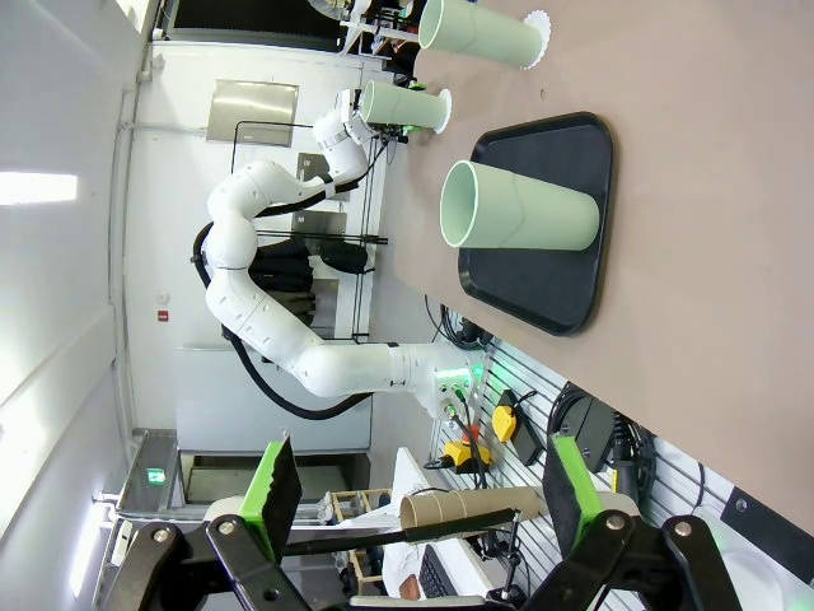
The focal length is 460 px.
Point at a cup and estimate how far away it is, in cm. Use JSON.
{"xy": [492, 209], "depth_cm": 41.5}
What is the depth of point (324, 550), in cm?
61.0
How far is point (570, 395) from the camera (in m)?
0.695
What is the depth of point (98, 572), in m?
2.846
